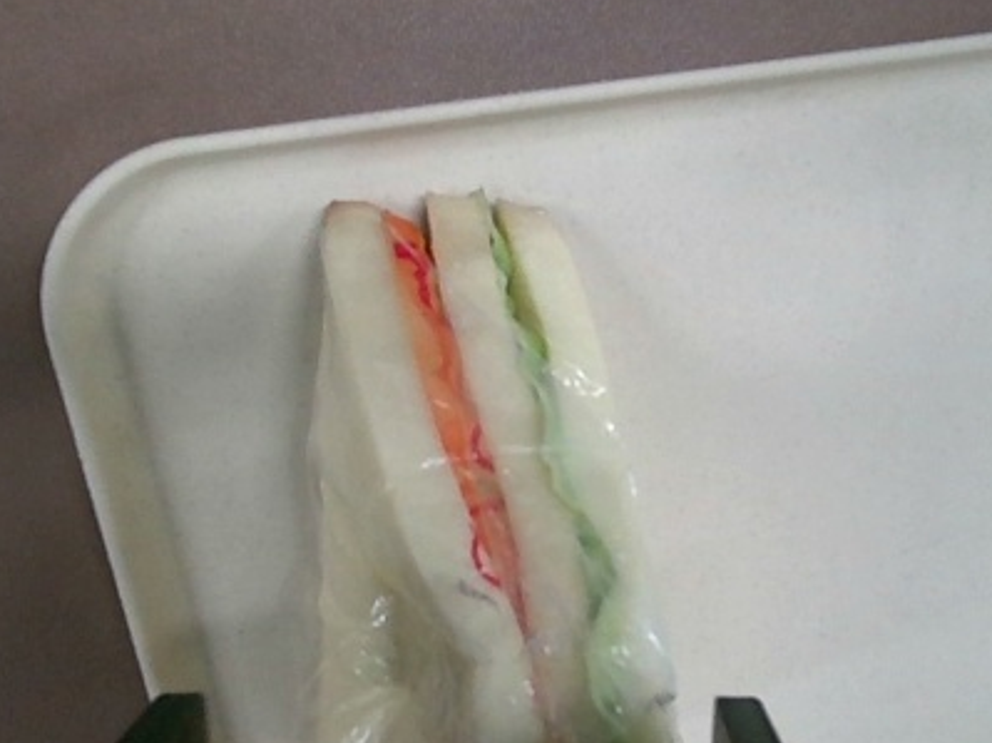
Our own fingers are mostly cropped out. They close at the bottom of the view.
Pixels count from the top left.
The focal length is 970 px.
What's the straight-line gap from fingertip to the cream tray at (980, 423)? 16.1 cm from the fingertips.
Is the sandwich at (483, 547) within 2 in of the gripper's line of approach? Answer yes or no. yes
